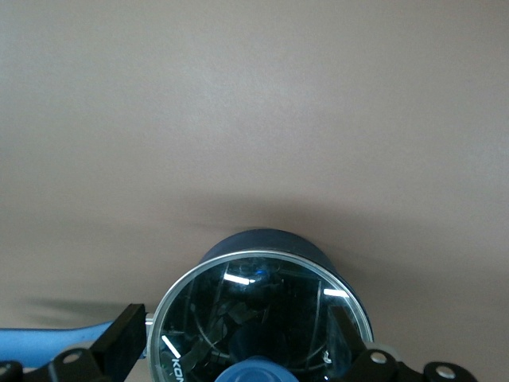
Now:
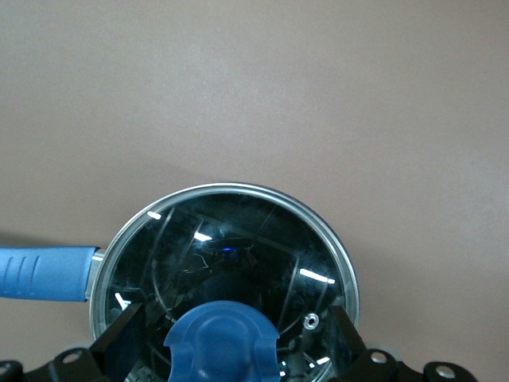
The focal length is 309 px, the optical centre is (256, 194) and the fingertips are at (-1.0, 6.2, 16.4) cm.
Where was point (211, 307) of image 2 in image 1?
[242, 366]
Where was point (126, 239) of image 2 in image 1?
[170, 301]
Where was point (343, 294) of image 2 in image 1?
[353, 319]
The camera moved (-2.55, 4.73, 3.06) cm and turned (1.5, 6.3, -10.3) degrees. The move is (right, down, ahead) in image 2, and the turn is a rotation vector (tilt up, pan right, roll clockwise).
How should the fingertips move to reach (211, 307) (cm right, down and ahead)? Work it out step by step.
Same point in image 1: (242, 366)
Lens distortion: small
Corrected for the turn = (242, 366) rotated by (-1.5, -6.3, 10.3) degrees = (175, 371)
Disparity in y = 371 - 307 = 64 px
Pixels from centre = 371 - 194 = 177 px
Depth = (focal length * move down - pixels from centre * move ahead) / disparity = (309 * 4.73 - 177 * 3.06) / 64 = (1461.57 - 541.62) / 64 = 919.95 / 64 = 14.4 cm
Right of the camera = (x - centre x) * depth / focal length = (211 - 256) * 14.4 / 309 = -2.1 cm
Down from the camera = (y - centre y) * depth / focal length = (307 - 194) * 14.4 / 309 = 5.3 cm
Offset = (right, down, depth) - fingertips = (-2.1, 5.3, 14.4) - (-1.0, 6.2, 16.4) = (-1.1, -0.9, -2.0) cm
Between the fingers? maybe
